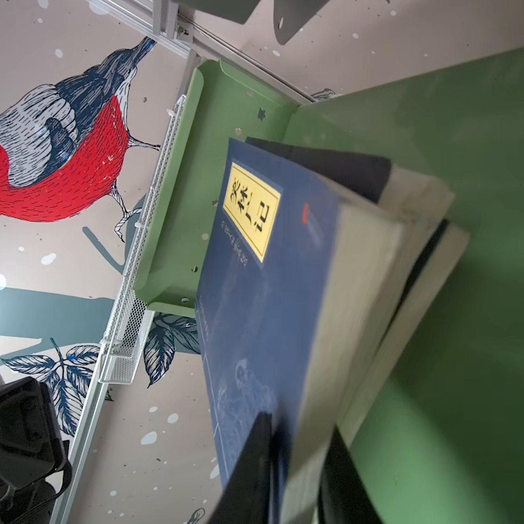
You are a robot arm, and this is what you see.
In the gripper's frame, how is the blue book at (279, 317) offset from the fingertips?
left: 0.6 centimeters, up: 2.6 centimeters, forward: 2.0 centimeters
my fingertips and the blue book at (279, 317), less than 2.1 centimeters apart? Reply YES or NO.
NO
